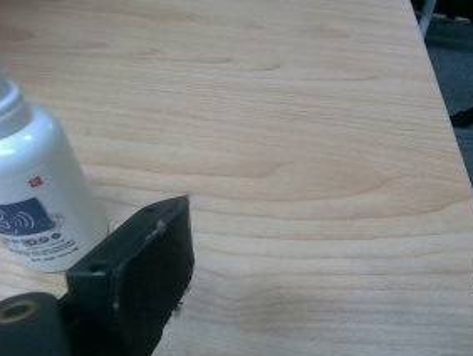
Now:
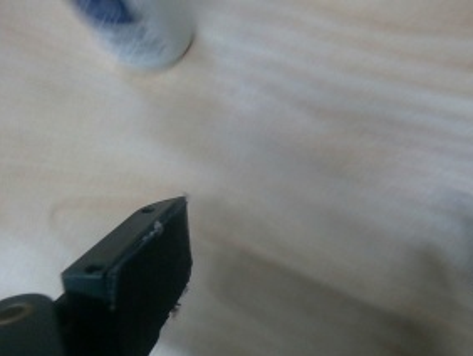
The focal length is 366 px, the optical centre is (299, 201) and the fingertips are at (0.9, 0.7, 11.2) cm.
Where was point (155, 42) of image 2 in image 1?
[67, 245]
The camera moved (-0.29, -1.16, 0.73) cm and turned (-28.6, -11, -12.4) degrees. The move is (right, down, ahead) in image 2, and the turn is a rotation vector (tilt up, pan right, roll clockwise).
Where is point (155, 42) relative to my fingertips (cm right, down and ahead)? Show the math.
Match in image 1: (67, 245)
Lens distortion: small, but the parallax is too slight for a reliable depth
Estimated depth ≈ 11.5 cm
Right of the camera = (x − centre x) × depth / focal length = (155 − 299) × 11.5 / 366 = -4.5 cm
Down from the camera = (y − centre y) × depth / focal length = (42 − 201) × 11.5 / 366 = -5.0 cm
Offset = (right, down, depth) − fingertips = (-4.5, -5.0, 11.5) − (0.9, 0.7, 11.2) = (-5.4, -5.7, 0.3) cm
Between the fingers? no
